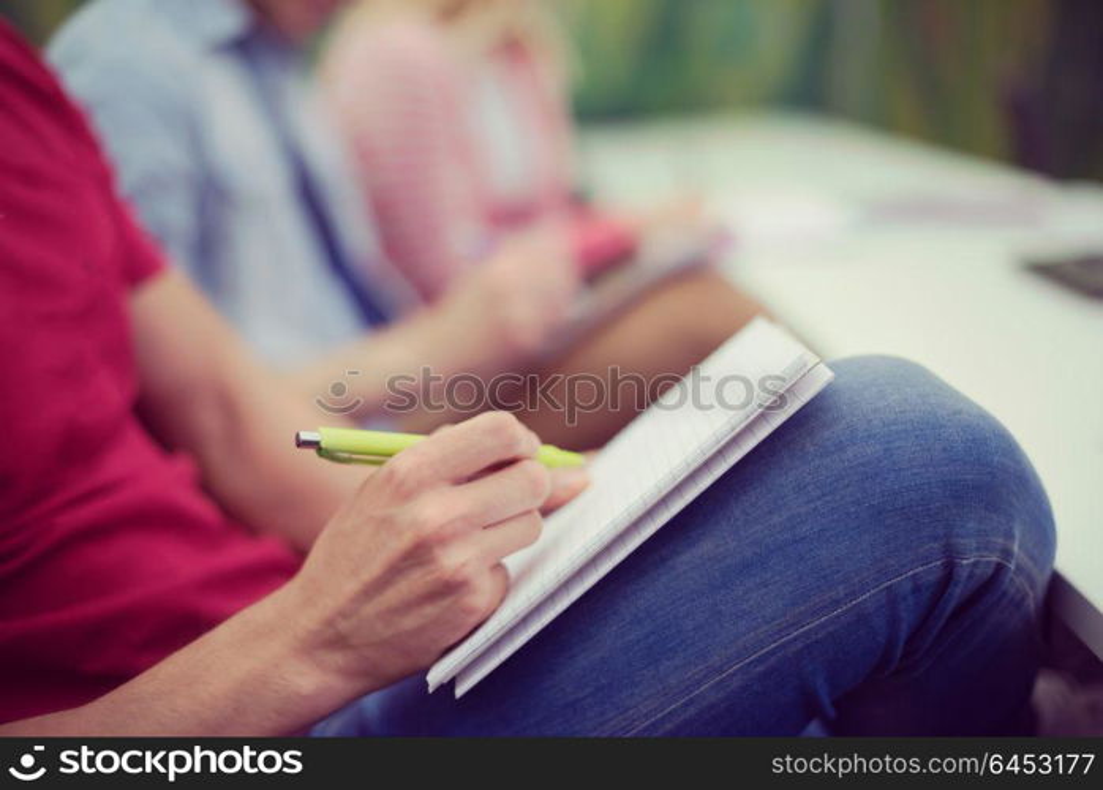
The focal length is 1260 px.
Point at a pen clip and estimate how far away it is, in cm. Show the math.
Position in the image: (350, 457)
Endpoints: (315, 451), (386, 462)
Apparent size = √((386 − 315)² + (462 − 451)²) = 72 px
Physical size ≈ 3.0 cm
Depth = focal length × physical size ÷ apparent size = 1260 × 3.0 ÷ 72 = 52.5 cm
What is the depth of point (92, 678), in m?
0.596
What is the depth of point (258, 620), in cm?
55.4
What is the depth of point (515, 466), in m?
0.542
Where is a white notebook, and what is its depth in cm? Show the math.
Position in the image: (643, 487)
Endpoints: (432, 689), (795, 342)
Apparent size = √((795 − 432)² + (689 − 342)²) = 502 px
Physical size ≈ 21.4 cm
Depth = focal length × physical size ÷ apparent size = 1260 × 21.4 ÷ 502 = 53.7 cm
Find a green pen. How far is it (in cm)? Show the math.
Position in the image: (394, 444)
Endpoints: (296, 441), (583, 457)
Apparent size = √((583 − 296)² + (457 − 441)²) = 287 px
Physical size ≈ 12.0 cm
Depth = focal length × physical size ÷ apparent size = 1260 × 12.0 ÷ 287 = 52.7 cm
